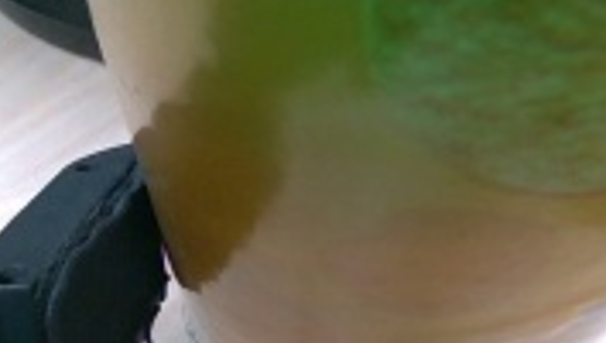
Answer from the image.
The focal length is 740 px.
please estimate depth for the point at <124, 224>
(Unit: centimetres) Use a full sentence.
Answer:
Looking through the camera, the point at <124, 224> is about 8.4 cm away.
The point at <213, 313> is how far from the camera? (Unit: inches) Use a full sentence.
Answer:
The point at <213, 313> appears at a camera distance of 3.4 in.
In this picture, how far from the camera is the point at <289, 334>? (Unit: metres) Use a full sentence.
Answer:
Relative to the camera, the point at <289, 334> sits at a depth of 0.078 m.
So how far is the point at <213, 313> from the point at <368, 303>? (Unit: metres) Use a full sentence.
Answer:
The distance of the point at <213, 313> from the point at <368, 303> is about 0.026 m.
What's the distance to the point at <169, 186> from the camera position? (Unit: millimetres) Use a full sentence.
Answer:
In this image, the depth of the point at <169, 186> is roughly 72 mm.
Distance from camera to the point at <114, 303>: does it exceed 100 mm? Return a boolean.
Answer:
false
